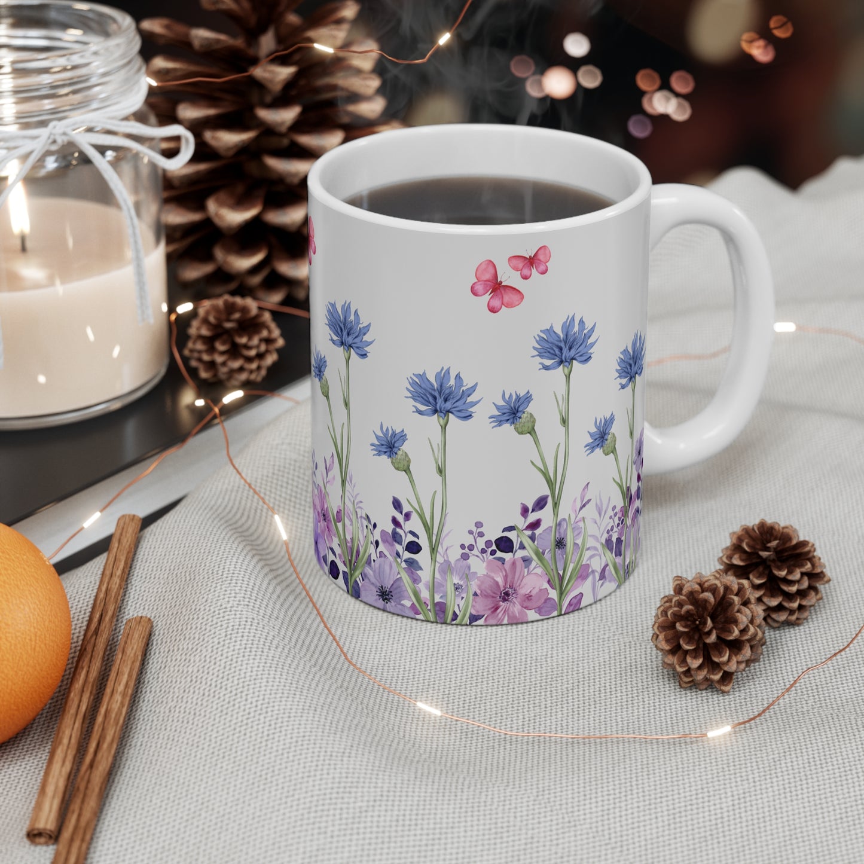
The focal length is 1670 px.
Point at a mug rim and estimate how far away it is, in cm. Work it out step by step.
Location: (475, 229)
Opposite edges: (310, 177), (649, 182)
Apparent size = sqrt((649 - 310)^2 + (182 - 177)^2) = 339 px
Actual size ≈ 8.1 cm
Distance from the camera = focal length * actual size / apparent size = 1670 * 8.1 / 339 = 39.9 cm
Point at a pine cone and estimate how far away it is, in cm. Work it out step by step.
Location: (708, 630)
Opposite edges: (700, 689), (718, 570)
Apparent size = sqrt((718 - 700)^2 + (689 - 570)^2) = 120 px
Actual size ≈ 2.9 cm
Distance from the camera = focal length * actual size / apparent size = 1670 * 2.9 / 120 = 40.4 cm
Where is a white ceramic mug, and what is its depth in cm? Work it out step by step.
Location: (506, 387)
Opposite edges: (440, 619), (561, 135)
Apparent size = sqrt((561 - 440)^2 + (619 - 135)^2) = 499 px
Actual size ≈ 12.0 cm
Distance from the camera = focal length * actual size / apparent size = 1670 * 12.0 / 499 = 40.2 cm
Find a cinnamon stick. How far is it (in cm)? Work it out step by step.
Location: (84, 685)
Opposite edges: (37, 843), (130, 516)
Apparent size = sqrt((130 - 37)^2 + (843 - 516)^2) = 340 px
Actual size ≈ 7.9 cm
Distance from the camera = focal length * actual size / apparent size = 1670 * 7.9 / 340 = 38.8 cm
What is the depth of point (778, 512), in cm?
46.9
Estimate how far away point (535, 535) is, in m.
0.40
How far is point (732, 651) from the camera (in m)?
0.40
